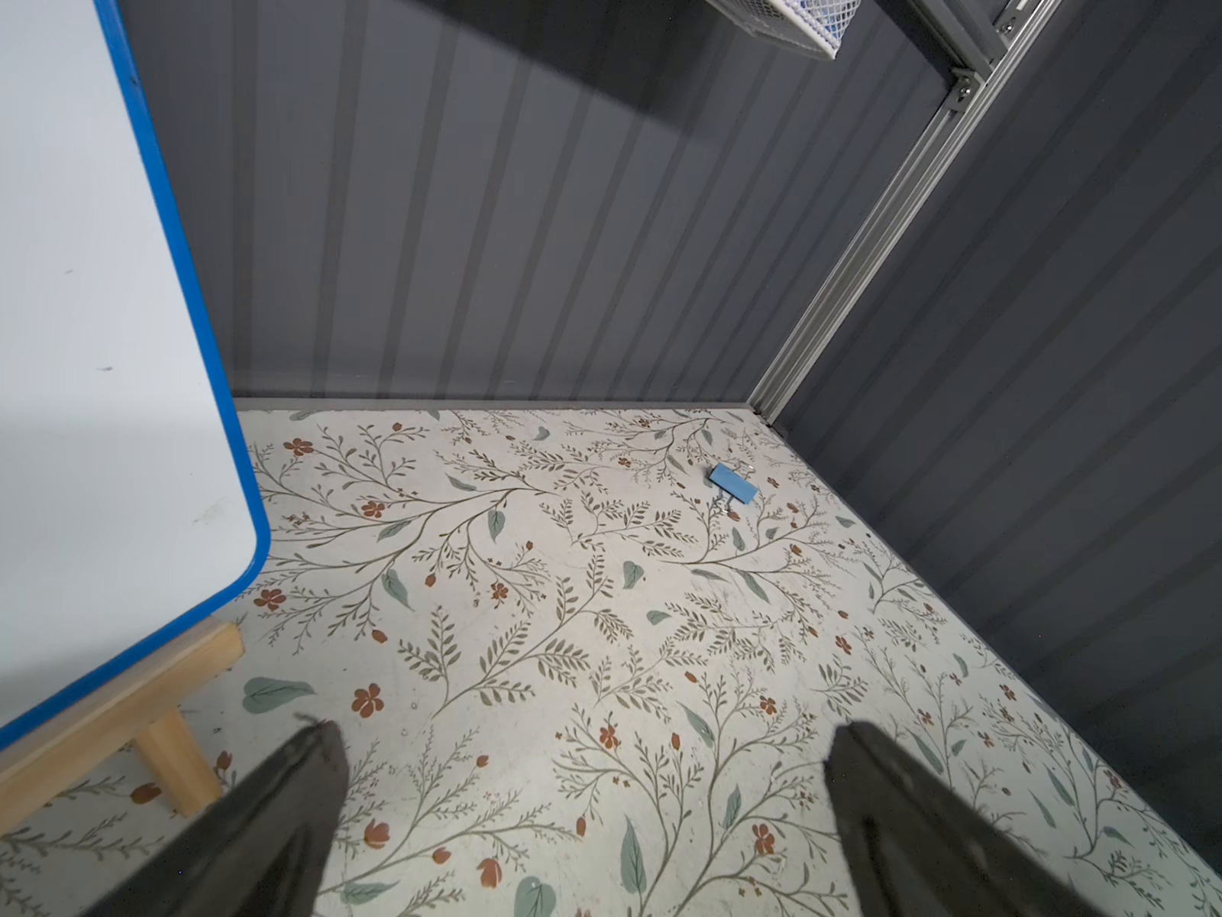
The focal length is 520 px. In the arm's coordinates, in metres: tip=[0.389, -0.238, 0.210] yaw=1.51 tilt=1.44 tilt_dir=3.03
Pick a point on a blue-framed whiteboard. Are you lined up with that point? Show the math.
Blue-framed whiteboard: pixel (6, 318)
Spot straight below the gripper: below the image
Gap right in the image ≈ -0.157 m
Gap up in the image ≈ 0.082 m
Image right, in the arm's axes = (cos(yaw), sin(yaw)) = (cos(1.51), sin(1.51)) = (0.061, 0.998)
Image up, in the arm's axes = (-sin(yaw), cos(yaw)) = (-0.998, 0.061)
Move = gap right × image right + gap up × image up = -0.157 × (0.061, 0.998) + 0.082 × (-0.998, 0.061) = (-0.091, -0.152) m
Target = tip + move = (0.389, -0.238) + (-0.091, -0.152) = (0.298, -0.390) m
Length of the move = √((-0.091)² + (-0.152)²) = 0.177 m
Lined up (within 0.02 m)? 0.177 ≥ 0.02, so no
